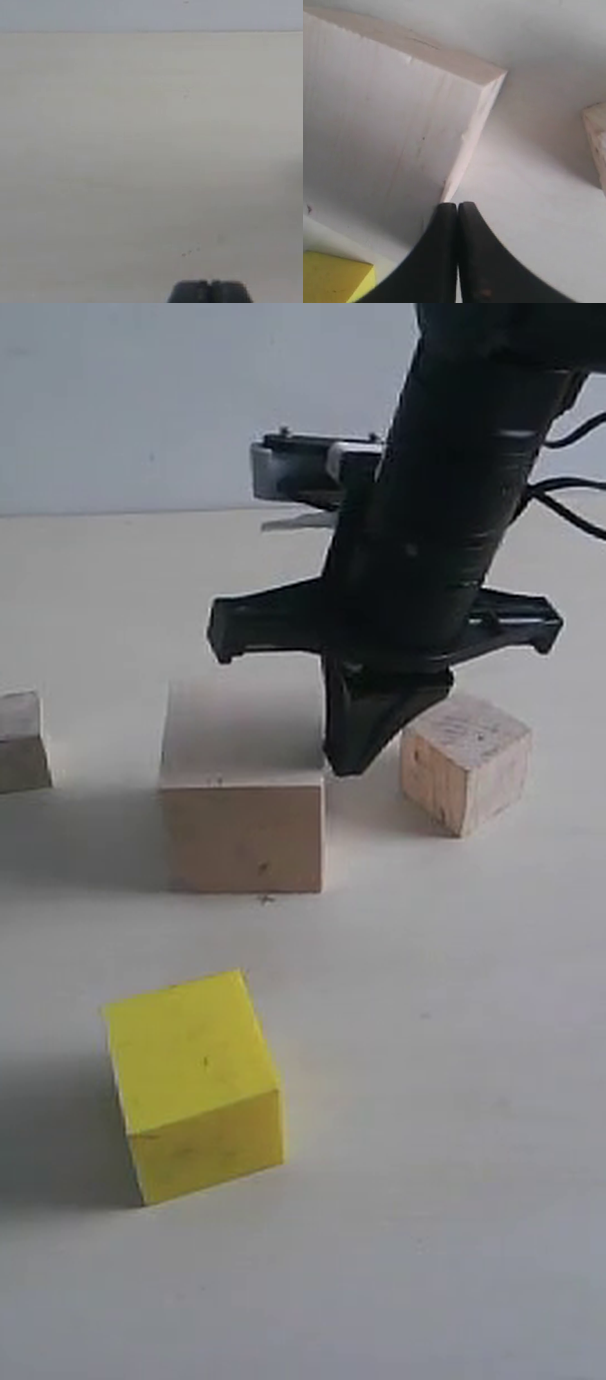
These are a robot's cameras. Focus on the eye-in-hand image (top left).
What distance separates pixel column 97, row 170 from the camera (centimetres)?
about 46 cm
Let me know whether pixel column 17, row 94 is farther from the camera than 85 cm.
no
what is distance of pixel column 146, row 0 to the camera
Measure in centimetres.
about 66 cm
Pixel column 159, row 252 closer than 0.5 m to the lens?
yes
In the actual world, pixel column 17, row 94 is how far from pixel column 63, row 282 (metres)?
about 0.25 m
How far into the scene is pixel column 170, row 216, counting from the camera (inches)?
about 16 in
